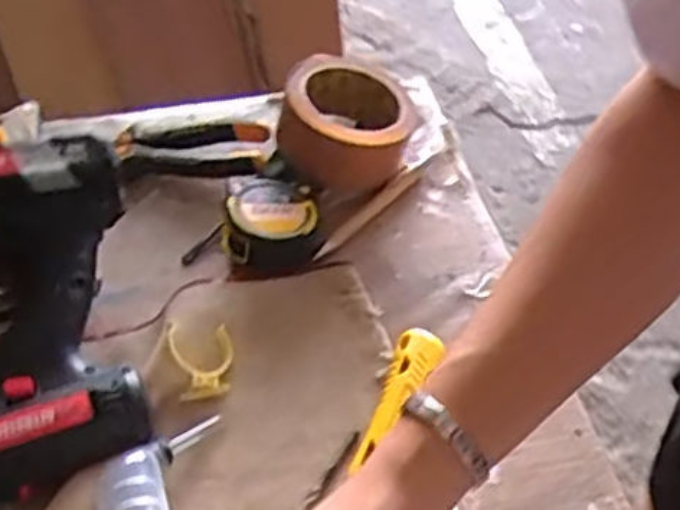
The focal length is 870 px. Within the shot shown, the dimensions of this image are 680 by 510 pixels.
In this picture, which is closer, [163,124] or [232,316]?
[232,316]

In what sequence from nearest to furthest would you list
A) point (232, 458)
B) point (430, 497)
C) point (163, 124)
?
point (430, 497), point (232, 458), point (163, 124)

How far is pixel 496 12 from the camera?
2.273 meters

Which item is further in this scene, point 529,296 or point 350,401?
point 350,401

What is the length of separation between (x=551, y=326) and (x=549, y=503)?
157mm

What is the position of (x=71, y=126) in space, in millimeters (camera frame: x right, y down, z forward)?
(-221, -106, 718)

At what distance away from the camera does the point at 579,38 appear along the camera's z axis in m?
2.099

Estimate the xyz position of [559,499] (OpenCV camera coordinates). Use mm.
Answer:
(126, 140, 504)

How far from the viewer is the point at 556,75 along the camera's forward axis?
196.8 cm

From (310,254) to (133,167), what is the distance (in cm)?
16.1

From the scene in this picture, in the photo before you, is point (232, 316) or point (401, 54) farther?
point (401, 54)

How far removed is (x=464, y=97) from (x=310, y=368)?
1514 mm

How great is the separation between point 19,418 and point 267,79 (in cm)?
118.9

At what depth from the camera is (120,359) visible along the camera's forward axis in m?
0.572

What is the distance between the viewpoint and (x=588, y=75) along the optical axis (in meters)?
1.980

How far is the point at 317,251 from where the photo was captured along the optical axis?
0.623 metres

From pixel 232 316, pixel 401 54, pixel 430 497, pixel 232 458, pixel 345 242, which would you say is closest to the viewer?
pixel 430 497

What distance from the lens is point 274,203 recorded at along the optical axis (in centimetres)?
61.2

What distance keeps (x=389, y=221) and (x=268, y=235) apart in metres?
0.105

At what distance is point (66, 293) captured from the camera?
1.732 ft

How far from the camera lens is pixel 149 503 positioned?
45.4cm

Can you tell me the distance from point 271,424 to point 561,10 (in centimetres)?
193.2

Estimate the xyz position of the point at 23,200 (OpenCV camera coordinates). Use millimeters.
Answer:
(-196, -33, 539)
